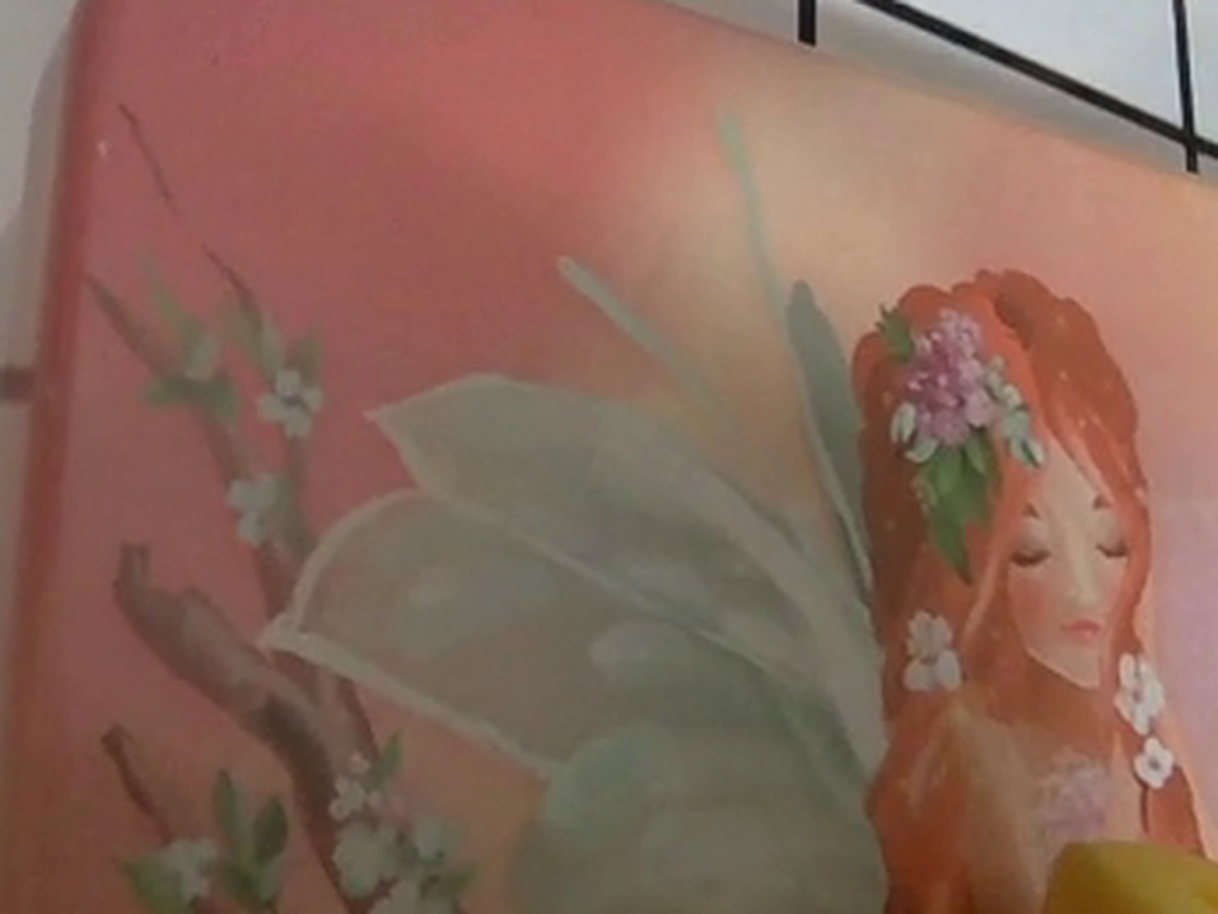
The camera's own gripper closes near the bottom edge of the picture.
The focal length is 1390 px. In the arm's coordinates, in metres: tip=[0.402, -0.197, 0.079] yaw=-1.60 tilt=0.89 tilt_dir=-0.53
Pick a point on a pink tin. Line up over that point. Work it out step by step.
Pink tin: at (526, 611)
Going straight down, the gripper lands at: (503, 908)
Error right in the image ≈ -0.008 m
Error up in the image ≈ 0.017 m
Image right, in the arm's axes = (cos(yaw), sin(yaw)) = (cos(-1.60), sin(-1.60)) = (-0.029, -1.000)
Image up, in the arm's axes = (-sin(yaw), cos(yaw)) = (1.000, -0.029)
Move = error right * image right + error up * image up = -0.008 * (-0.029, -1.000) + 0.017 * (1.000, -0.029) = (0.017, 0.008) m
New position = tip + move = (0.402, -0.197) + (0.017, 0.008) = (0.419, -0.189) m
Length of the move = sqrt(0.017^2 + 0.008^2) = 0.019 m
Lined up already (within 0.02 m)? 0.019 < 0.02, so yes
